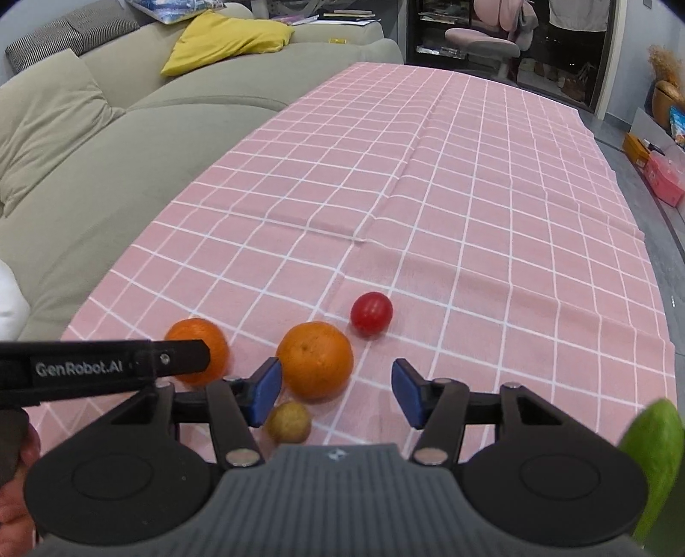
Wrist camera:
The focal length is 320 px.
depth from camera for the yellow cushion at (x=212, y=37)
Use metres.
0.807
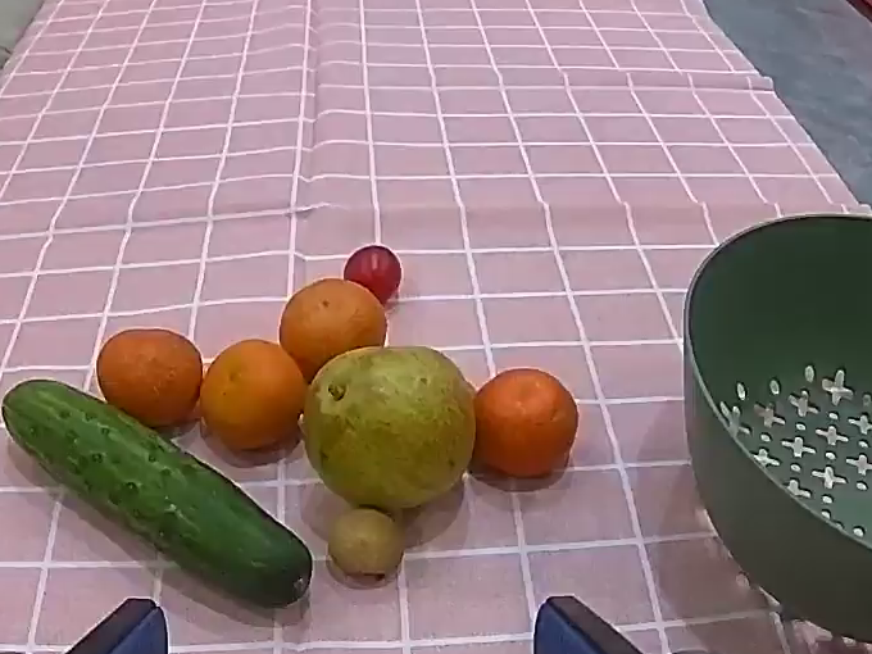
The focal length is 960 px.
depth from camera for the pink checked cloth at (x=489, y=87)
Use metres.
0.628
